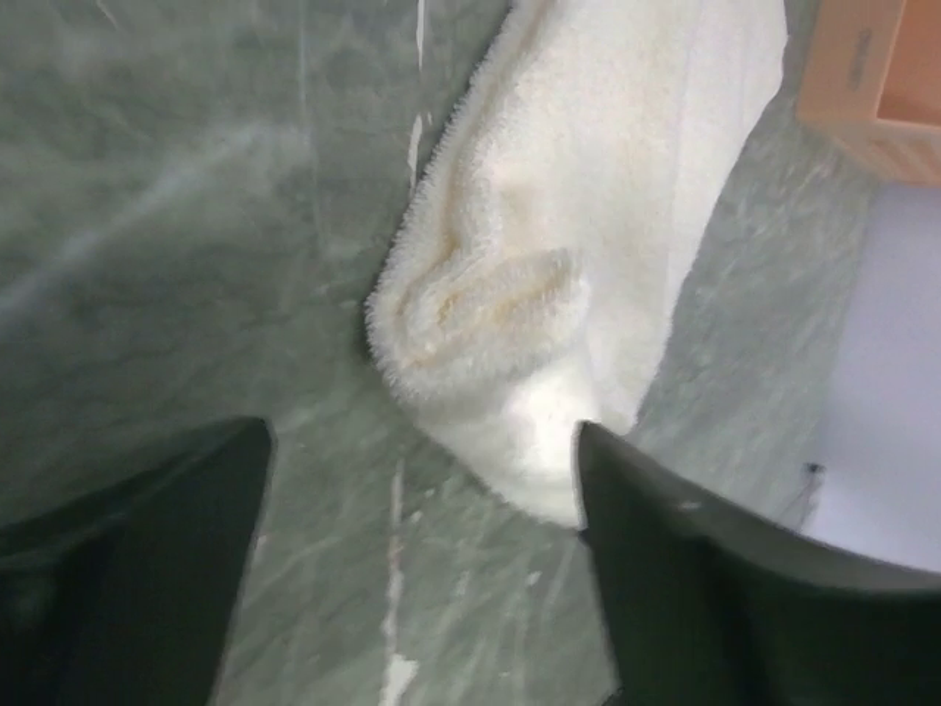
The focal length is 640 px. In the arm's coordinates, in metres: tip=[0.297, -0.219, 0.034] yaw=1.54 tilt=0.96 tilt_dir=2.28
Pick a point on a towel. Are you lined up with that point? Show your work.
Towel: pixel (624, 87)
Spot straight below the gripper: (335, 396)
Gap right in the picture ≈ 0.103 m
Gap up in the picture ≈ 0.084 m
Picture right, in the arm's axes = (cos(yaw), sin(yaw)) = (cos(1.54), sin(1.54)) = (0.031, 1.000)
Picture up, in the arm's axes = (-sin(yaw), cos(yaw)) = (-1.000, 0.031)
Move = gap right × picture right + gap up × picture up = 0.103 × (0.031, 1.000) + 0.084 × (-1.000, 0.031) = (-0.081, 0.106) m
Goal = tip + move = (0.297, -0.219) + (-0.081, 0.106) = (0.216, -0.113) m
Length of the move = √((-0.081)² + 0.106²) = 0.133 m
Lined up (within 0.02 m)? 0.133 ≥ 0.02, so no
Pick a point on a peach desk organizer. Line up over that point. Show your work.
Peach desk organizer: pixel (935, 94)
Spot straight below the gripper: (335, 396)
Gap right in the picture ≈ 0.398 m
Gap up in the picture ≈ 0.102 m
Picture right, in the arm's axes = (cos(yaw), sin(yaw)) = (cos(1.54), sin(1.54)) = (0.031, 1.000)
Picture up, in the arm's axes = (-sin(yaw), cos(yaw)) = (-1.000, 0.031)
Move = gap right × picture right + gap up × picture up = 0.398 × (0.031, 1.000) + 0.102 × (-1.000, 0.031) = (-0.090, 0.401) m
Goal = tip + move = (0.297, -0.219) + (-0.090, 0.401) = (0.207, 0.182) m
Length of the move = √((-0.090)² + 0.401²) = 0.411 m
Lined up before the move (within 0.02 m)? 0.411 ≥ 0.02, so no
